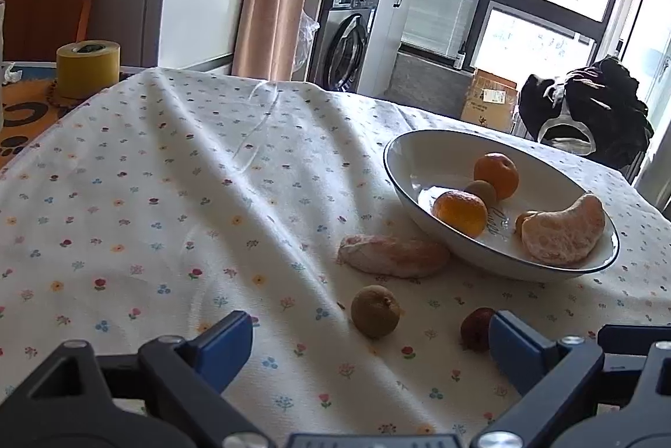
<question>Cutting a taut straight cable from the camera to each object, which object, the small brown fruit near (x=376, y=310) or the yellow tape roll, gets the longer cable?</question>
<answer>The yellow tape roll</answer>
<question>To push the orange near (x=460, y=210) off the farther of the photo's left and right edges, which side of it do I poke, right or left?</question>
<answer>Right</answer>
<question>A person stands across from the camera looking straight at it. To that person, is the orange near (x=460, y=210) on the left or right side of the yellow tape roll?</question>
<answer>Left</answer>
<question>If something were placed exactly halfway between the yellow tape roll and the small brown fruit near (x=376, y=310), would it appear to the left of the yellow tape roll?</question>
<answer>No</answer>
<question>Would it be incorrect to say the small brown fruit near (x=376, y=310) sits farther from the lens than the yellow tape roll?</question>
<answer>Yes</answer>
